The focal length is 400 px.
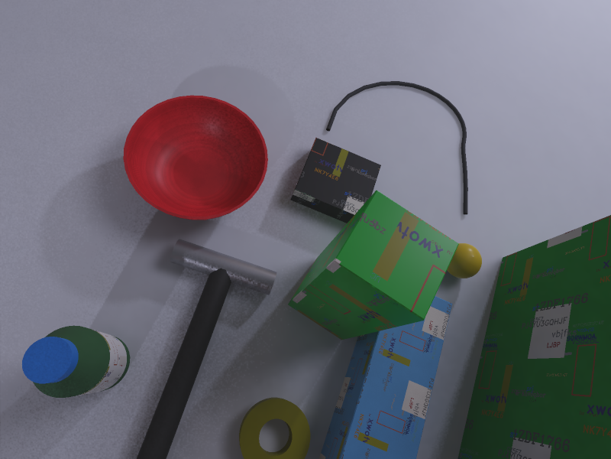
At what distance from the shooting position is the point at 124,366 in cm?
37.3

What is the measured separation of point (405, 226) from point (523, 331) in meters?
0.233

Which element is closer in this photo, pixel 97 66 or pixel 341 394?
pixel 341 394

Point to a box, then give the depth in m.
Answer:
(376, 271), 0.267 m

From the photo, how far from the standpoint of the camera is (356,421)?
35.6 centimetres

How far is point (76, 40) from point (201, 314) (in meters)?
0.382

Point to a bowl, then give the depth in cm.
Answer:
[195,157], 47.3 cm

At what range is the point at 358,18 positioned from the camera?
0.606 meters

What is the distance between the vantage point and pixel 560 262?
40.9 centimetres

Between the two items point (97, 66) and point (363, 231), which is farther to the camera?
point (97, 66)

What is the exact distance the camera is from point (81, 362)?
0.286 m

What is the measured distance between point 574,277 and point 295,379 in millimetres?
294

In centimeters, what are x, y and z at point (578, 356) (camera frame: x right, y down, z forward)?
(23.2, 10.8, 33.7)

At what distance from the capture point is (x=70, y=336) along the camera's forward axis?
0.293m

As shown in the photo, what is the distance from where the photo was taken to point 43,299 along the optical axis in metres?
0.395

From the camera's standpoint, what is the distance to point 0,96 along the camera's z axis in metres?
0.453

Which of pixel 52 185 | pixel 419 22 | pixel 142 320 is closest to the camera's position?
pixel 142 320

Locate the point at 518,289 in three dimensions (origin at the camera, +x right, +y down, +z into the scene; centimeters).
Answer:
(24.5, 6.9, 45.5)

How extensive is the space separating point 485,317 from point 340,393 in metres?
0.206
